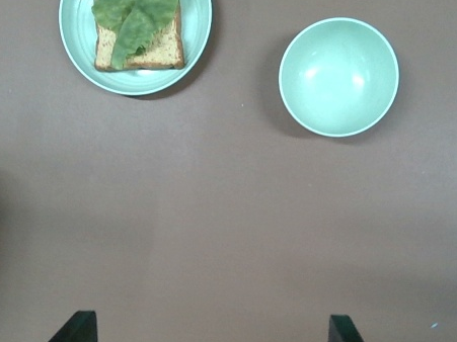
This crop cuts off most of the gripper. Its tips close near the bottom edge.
Give the two-axis move, ignoring depth, that centers the gripper on the green bowl at column 339, row 71. In centimeters, please.
Right 13.7 cm / up 17.8 cm.
Tell me whether the jaws would still fall short of the green bowl at column 339, row 71 once pushed 57 cm along their axis.
No.
